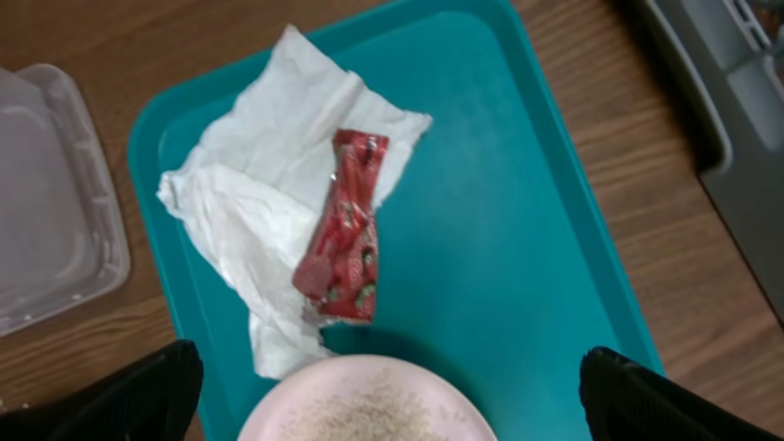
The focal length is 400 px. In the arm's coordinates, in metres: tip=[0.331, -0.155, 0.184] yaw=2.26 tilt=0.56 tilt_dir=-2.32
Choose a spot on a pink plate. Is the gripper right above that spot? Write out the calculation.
Pink plate: at (349, 386)
Going straight down, the gripper lands at: (412, 295)
Error right in the image ≈ -0.043 m
Error up in the image ≈ -0.063 m
Image right, in the arm's axes = (cos(yaw), sin(yaw)) = (cos(2.26), sin(2.26)) = (-0.636, 0.772)
Image up, in the arm's axes = (-sin(yaw), cos(yaw)) = (-0.772, -0.636)
Move = error right · image right + error up · image up = -0.043 · (-0.636, 0.772) + (-0.063) · (-0.772, -0.636) = (0.076, 0.007) m
New position = tip + move = (0.331, -0.155) + (0.076, 0.007) = (0.407, -0.148) m
Length of the move = √(0.076² + 0.007²) = 0.076 m
Lined up (within 0.02 m)? 0.076 ≥ 0.02, so no
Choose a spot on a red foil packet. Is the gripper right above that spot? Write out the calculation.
Red foil packet: at (336, 275)
Going straight down, the gripper lands at: (412, 295)
Error right in the image ≈ -0.043 m
Error up in the image ≈ 0.015 m
Image right, in the arm's axes = (cos(yaw), sin(yaw)) = (cos(2.26), sin(2.26)) = (-0.636, 0.772)
Image up, in the arm's axes = (-sin(yaw), cos(yaw)) = (-0.772, -0.636)
Move = error right · image right + error up · image up = -0.043 · (-0.636, 0.772) + 0.015 · (-0.772, -0.636) = (0.016, -0.043) m
New position = tip + move = (0.331, -0.155) + (0.016, -0.043) = (0.347, -0.198) m
Length of the move = √(0.016² + (-0.043)²) = 0.046 m
Lined up (within 0.02 m)? 0.046 ≥ 0.02, so no
